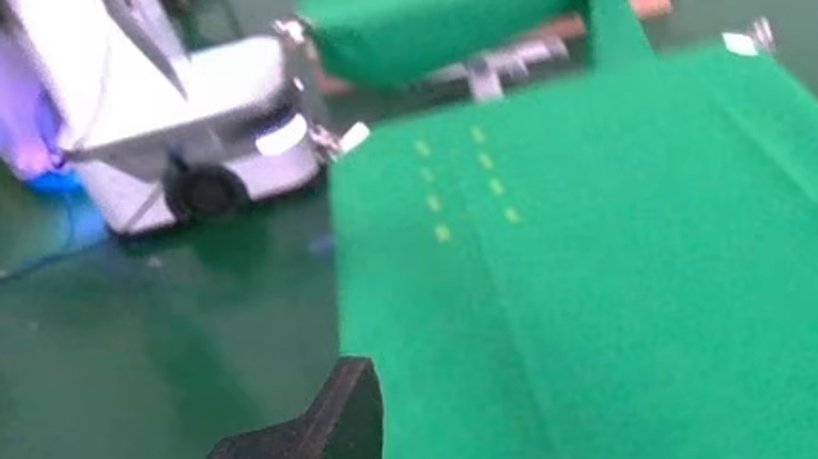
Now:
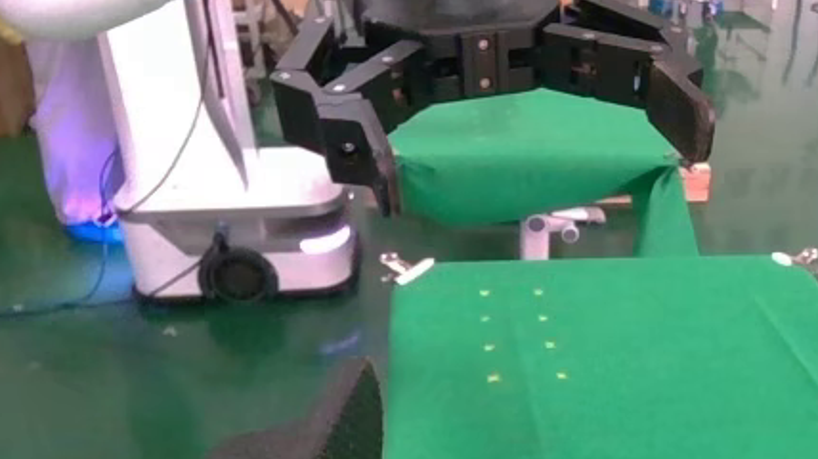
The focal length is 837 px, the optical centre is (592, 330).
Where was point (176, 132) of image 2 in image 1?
[94, 56]
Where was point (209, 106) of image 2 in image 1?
[119, 20]
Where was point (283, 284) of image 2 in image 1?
[253, 191]
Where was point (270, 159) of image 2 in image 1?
[205, 63]
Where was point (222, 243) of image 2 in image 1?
[179, 163]
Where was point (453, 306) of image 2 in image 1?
[393, 170]
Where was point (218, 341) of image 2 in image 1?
[204, 262]
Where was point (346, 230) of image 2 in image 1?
[301, 120]
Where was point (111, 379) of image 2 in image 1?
[106, 323]
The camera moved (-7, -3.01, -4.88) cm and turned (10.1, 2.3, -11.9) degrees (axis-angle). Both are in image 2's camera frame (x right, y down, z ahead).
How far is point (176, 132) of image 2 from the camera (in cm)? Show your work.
In image 1: (94, 56)
Lens distortion: small
With the camera's turn undone = (94, 56) rotated by (-10.1, -2.3, 11.9) degrees = (126, 111)
Shift in x = 126 - 176 = -50 px
Pixels from centre = 126 - 592 = -466 px
Depth = (focal length × move right - pixels from centre × move ahead) / shift = (837 × (-7) - (-466) × (-4.88)) / (-50) = (-5859 - 2274.08) / (-50) = -8133.08 / (-50) = 162.7 cm
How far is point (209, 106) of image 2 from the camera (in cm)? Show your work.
In image 1: (119, 20)
Lens distortion: small
With the camera's turn undone = (119, 20) rotated by (-10.1, -2.3, 11.9) degrees = (160, 84)
Shift in x = 160 - 209 = -49 px
Pixels from centre = 160 - 592 = -432 px
Depth = (focal length × move right - pixels from centre × move ahead) / shift = (837 × (-7) - (-432) × (-4.88)) / (-49) = (-5859 - 2108.16) / (-49) = -7967.16 / (-49) = 162.6 cm
